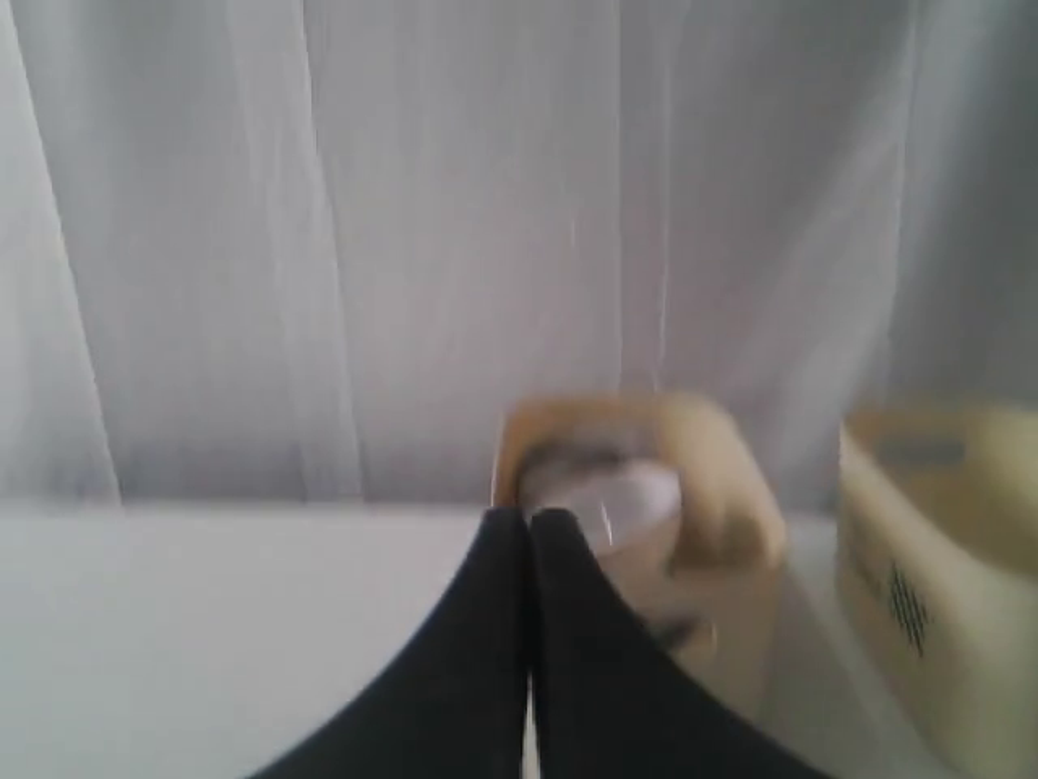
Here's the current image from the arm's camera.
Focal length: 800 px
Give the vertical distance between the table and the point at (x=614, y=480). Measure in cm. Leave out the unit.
13.2
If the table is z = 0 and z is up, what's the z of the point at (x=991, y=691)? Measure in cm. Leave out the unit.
7.4
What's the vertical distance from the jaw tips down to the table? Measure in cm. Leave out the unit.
33.6
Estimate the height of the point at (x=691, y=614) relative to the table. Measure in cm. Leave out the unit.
12.3
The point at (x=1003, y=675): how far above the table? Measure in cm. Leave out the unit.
8.8
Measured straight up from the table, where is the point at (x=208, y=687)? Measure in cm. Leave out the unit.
0.0
